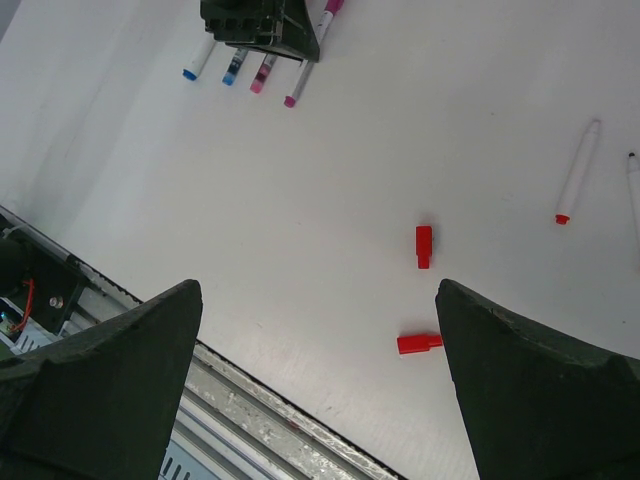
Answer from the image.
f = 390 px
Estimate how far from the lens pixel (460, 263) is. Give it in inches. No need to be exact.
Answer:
I'd say 12 in.
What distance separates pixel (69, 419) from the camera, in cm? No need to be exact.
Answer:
About 7 cm from the camera.
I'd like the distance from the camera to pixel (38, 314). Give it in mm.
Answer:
Approximately 427 mm.
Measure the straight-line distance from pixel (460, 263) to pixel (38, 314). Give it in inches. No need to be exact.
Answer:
Just about 17 in.
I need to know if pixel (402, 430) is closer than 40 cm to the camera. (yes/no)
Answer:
yes
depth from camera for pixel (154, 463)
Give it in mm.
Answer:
Roughly 108 mm from the viewpoint.
